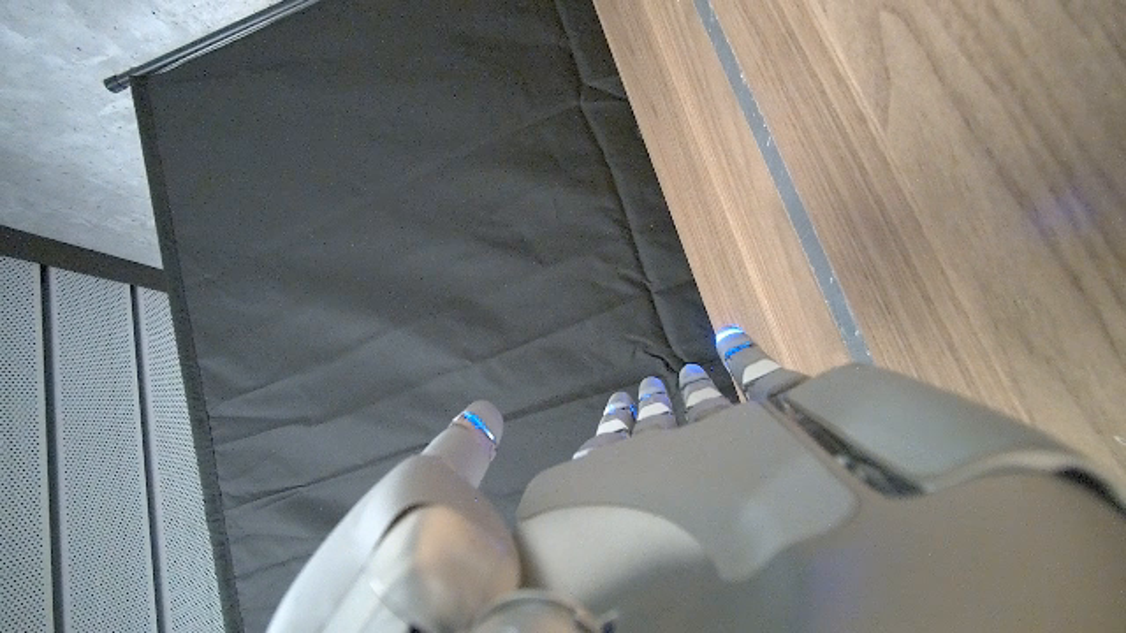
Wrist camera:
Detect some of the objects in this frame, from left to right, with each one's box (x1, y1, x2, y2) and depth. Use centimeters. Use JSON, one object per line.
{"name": "black fabric sheet", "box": [134, 0, 714, 631], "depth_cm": 62.8}
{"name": "gray perforated metal panel", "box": [137, 288, 223, 631], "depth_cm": 116.5}
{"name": "wooden panel", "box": [596, 0, 846, 373], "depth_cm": 33.1}

